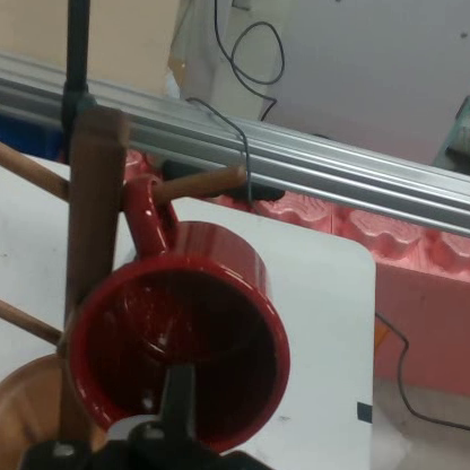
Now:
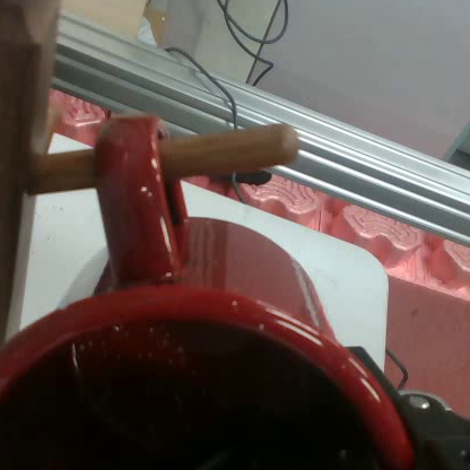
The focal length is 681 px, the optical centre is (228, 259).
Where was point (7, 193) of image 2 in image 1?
[111, 214]
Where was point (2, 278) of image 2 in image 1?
[108, 258]
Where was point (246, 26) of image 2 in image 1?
[250, 72]
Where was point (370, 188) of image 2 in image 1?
[364, 193]
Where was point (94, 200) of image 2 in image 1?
hidden
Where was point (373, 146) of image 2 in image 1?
[363, 159]
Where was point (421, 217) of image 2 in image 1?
[412, 213]
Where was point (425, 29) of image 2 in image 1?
[401, 57]
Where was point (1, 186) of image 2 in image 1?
[109, 211]
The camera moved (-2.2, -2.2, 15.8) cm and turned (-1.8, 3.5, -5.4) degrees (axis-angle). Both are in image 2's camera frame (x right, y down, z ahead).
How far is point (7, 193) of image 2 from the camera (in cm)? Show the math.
In image 1: (111, 214)
Lens distortion: small
Without the rotation = (111, 214) rotated by (1.8, -3.5, 5.4) degrees = (73, 179)
Parallax in x = 73 - 7 = 66 px
Pixels from centre = 73 - 228 = -155 px
Depth = (focal length * move right - pixels from centre * move ahead) / parallax = (681 * (-2.2) - (-155) * 15.8) / 66 = (-1498.2 - (-2449)) / 66 = 950.8 / 66 = 14.4 cm
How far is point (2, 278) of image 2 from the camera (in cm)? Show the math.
In image 1: (108, 258)
Lens distortion: small
Without the rotation = (108, 258) rotated by (1.8, -3.5, 5.4) degrees = (66, 223)
Parallax in x = 66 - 2 = 64 px
Pixels from centre = 66 - 228 = -162 px
Depth = (focal length * move right - pixels from centre * move ahead) / parallax = (681 * (-2.2) - (-162) * 15.8) / 64 = (-1498.2 - (-2559.6)) / 64 = 1061.4 / 64 = 16.6 cm
